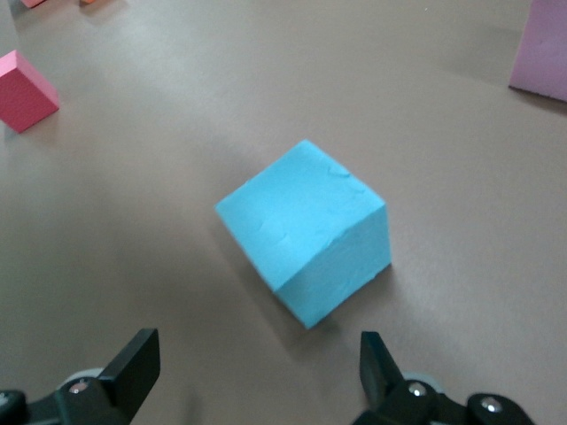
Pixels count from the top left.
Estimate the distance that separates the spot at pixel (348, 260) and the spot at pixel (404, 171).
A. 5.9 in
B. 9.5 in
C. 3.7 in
C

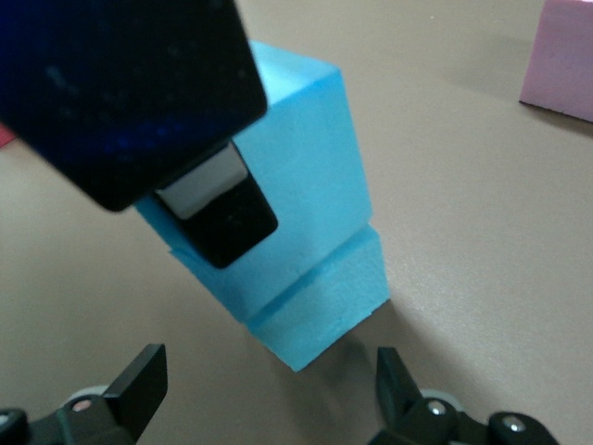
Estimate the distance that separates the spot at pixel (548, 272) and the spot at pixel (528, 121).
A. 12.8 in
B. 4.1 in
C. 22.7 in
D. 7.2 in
B

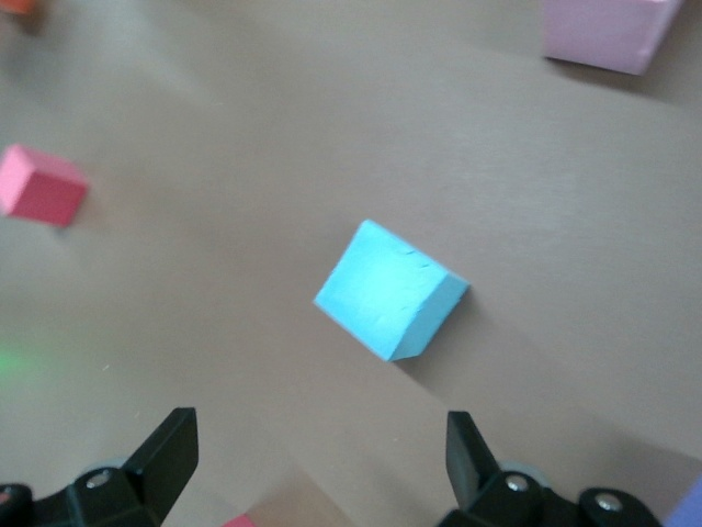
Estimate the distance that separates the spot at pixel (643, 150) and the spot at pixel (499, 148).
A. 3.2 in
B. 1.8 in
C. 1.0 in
A

